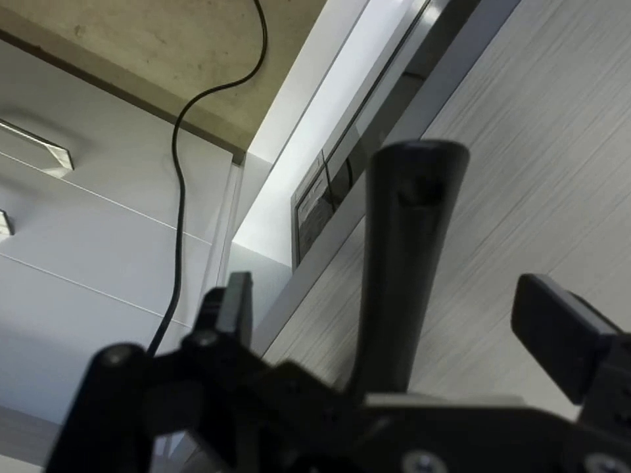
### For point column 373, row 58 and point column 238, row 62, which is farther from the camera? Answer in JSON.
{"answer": "point column 238, row 62"}

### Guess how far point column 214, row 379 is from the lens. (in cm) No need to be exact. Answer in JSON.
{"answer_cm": 10}

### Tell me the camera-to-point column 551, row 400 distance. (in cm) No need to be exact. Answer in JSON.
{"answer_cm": 35}

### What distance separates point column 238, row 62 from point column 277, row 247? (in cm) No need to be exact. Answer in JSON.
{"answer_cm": 55}

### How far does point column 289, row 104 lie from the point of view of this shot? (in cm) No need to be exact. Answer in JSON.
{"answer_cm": 102}

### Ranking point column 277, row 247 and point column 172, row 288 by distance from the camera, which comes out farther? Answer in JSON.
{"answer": "point column 277, row 247"}

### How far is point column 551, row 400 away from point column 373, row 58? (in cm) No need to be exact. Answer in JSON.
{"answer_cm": 45}

